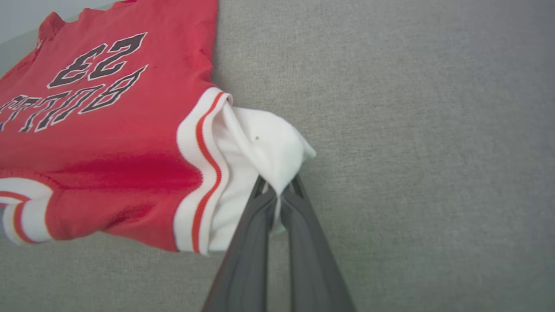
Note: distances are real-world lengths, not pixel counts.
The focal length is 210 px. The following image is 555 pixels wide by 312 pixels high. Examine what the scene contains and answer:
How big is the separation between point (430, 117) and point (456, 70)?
0.06 m

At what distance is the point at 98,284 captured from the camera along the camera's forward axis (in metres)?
0.15

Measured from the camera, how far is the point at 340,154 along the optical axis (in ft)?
0.52

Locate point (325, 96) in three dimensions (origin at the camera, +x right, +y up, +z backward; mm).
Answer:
(41, 47, -177)

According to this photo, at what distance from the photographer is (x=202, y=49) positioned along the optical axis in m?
0.21

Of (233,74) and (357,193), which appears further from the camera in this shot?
(233,74)

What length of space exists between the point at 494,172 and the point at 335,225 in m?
0.11

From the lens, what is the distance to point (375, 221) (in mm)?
139

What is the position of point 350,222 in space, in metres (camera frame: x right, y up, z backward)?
(0.049, -0.047, -0.141)

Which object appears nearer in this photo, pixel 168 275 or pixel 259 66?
pixel 168 275

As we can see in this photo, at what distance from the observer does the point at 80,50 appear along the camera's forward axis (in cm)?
25.6

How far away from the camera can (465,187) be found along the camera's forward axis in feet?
0.45

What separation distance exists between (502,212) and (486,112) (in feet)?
0.24

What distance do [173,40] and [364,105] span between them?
209 mm

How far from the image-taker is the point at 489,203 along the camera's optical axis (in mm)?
131

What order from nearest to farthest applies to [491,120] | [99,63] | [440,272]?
[440,272]
[491,120]
[99,63]

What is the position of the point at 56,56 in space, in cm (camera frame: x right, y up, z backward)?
(-29.3, 12.9, -26.5)

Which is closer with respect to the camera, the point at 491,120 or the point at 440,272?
the point at 440,272

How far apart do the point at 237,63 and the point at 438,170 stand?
19.2cm

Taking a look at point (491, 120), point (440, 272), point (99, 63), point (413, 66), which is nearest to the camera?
point (440, 272)

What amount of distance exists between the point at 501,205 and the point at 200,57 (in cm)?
26.2

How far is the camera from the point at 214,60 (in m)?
0.22

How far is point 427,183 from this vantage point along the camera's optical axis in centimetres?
14.2
